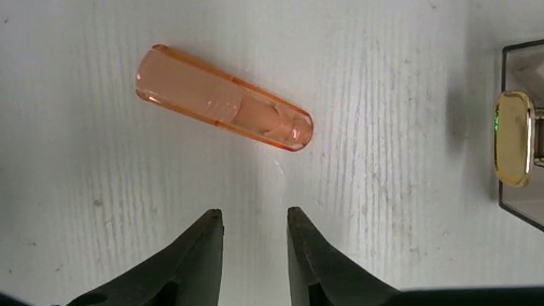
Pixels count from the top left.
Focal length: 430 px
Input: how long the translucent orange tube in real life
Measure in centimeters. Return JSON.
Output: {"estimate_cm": 9}
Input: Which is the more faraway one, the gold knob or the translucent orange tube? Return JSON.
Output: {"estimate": "translucent orange tube"}
